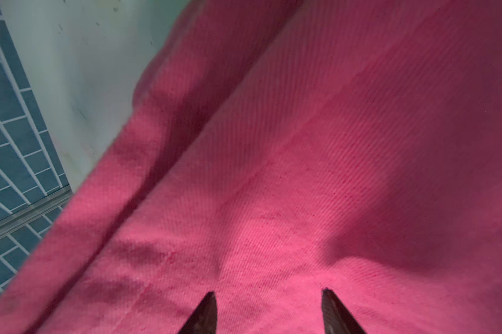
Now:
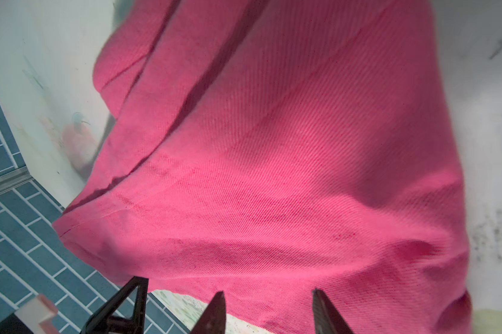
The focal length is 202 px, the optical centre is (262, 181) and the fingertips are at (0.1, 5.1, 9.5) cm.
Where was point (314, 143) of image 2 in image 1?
[348, 171]
